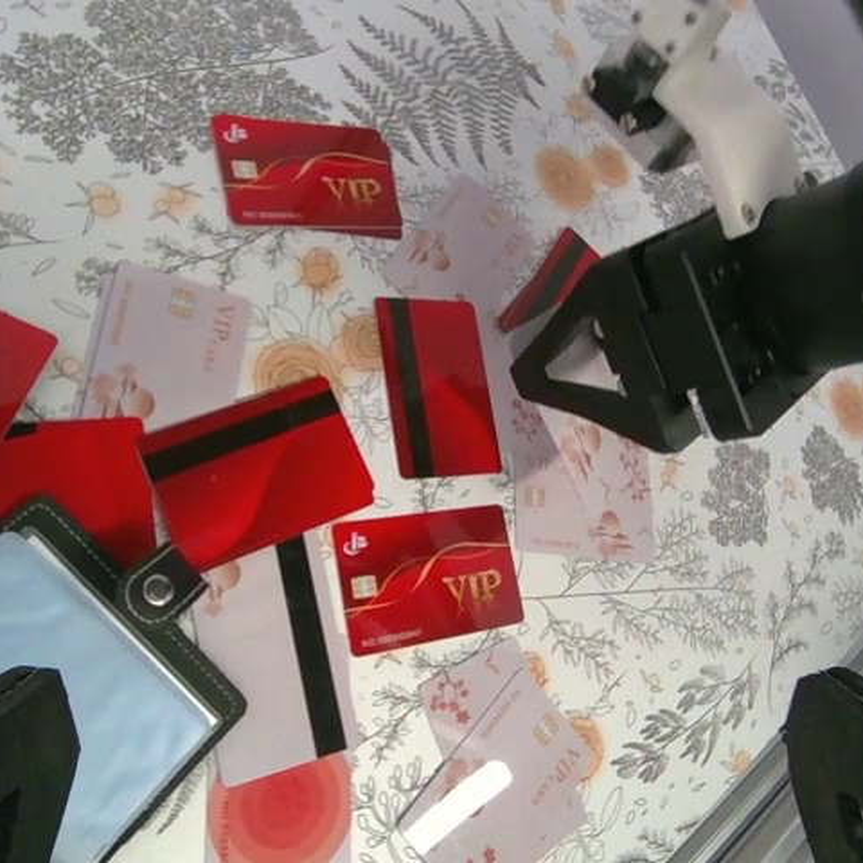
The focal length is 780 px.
Question: Is the pixel column number of the pale VIP card at column 169, row 331 higher than that of the image's centre column?
Answer: No

Question: Should a rope on the pale VIP card at column 169, row 331 be pulled leftwards to centre it in the frame?
Answer: No

Question: Taking x to grow rightward, would the offset dx = x_object - x_centre for the black card holder at column 126, row 592 be negative or positive?
Answer: Negative

